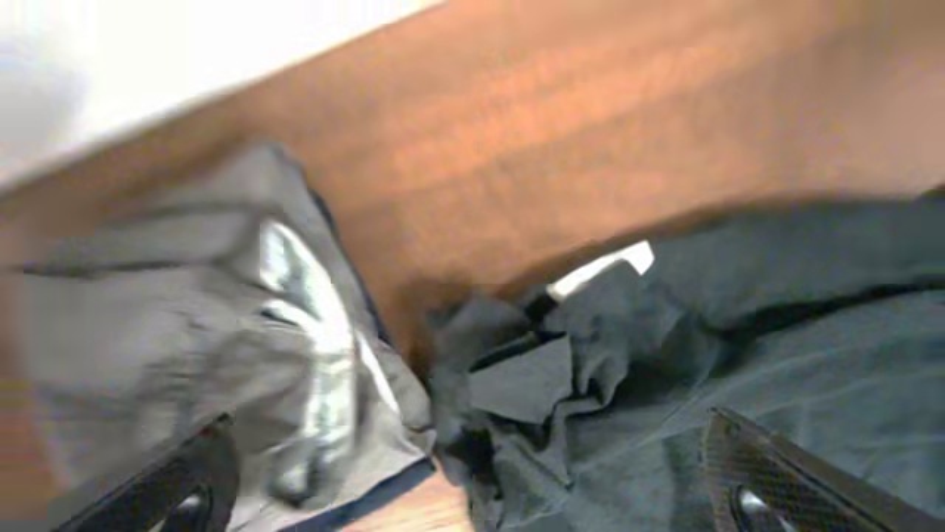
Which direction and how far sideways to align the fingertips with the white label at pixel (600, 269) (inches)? 3.7in to the right, more or less.
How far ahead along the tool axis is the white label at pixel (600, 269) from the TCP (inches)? It's 9.8in.
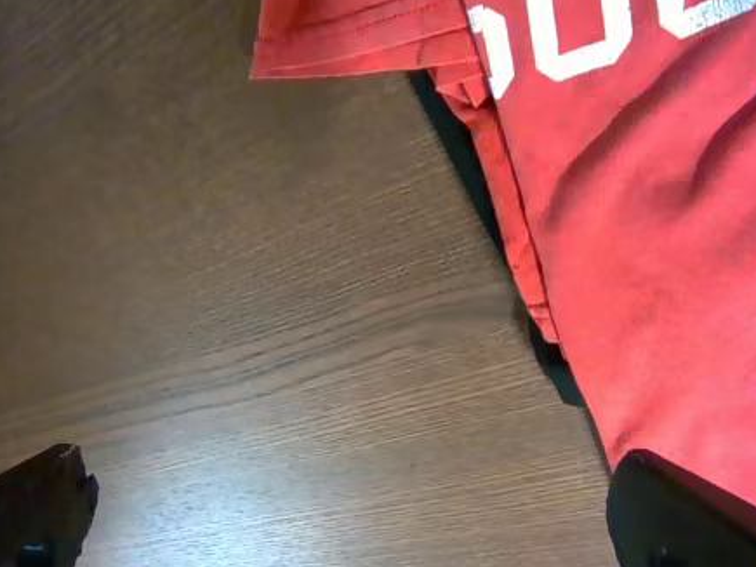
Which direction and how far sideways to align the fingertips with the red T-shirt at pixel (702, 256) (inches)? 4.3in to the right, more or less.
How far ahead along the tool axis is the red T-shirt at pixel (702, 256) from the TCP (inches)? It's 3.5in.
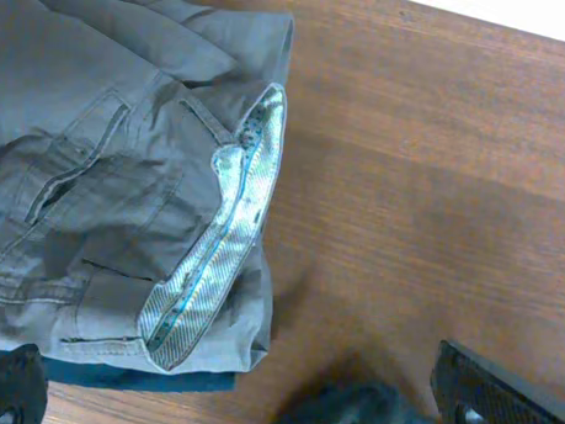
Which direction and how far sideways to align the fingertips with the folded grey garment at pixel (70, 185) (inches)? 4.6in to the left, more or less.
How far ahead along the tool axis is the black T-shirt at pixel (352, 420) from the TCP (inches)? It's 4.7in.
